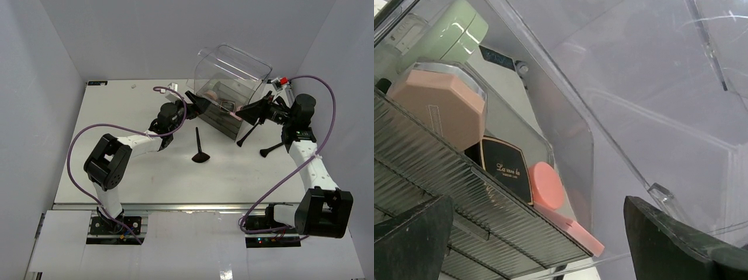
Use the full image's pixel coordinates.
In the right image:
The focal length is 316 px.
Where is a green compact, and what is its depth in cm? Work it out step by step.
Position in the image: (455, 28)
Edge pixels: (425, 28), (459, 62)
Apparent span = √((459 - 425)² + (62 - 28)²) = 48 px
Real span ≈ 3.3 cm
Depth = focal length · real span / apparent span = 316 · 3.3 / 48 = 21.7 cm
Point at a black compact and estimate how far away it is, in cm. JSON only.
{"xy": [504, 170], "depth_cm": 28.3}
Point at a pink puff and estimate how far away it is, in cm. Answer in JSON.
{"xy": [437, 103], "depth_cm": 19.9}
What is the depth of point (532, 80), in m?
0.735
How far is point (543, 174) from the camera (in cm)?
33.7
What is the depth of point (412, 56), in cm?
19.5
